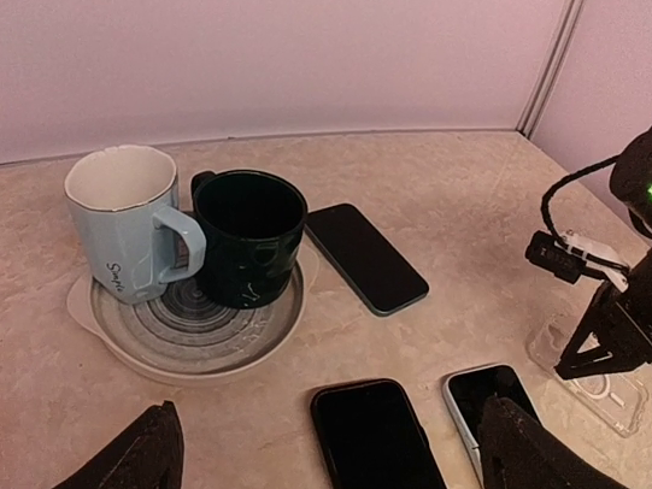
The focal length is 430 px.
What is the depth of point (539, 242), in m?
0.328
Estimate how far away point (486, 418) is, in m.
0.090
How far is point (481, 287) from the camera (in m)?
0.438
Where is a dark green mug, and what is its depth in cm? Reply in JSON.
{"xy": [248, 211], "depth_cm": 37.0}
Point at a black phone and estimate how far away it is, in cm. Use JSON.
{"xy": [375, 446], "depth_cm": 27.3}
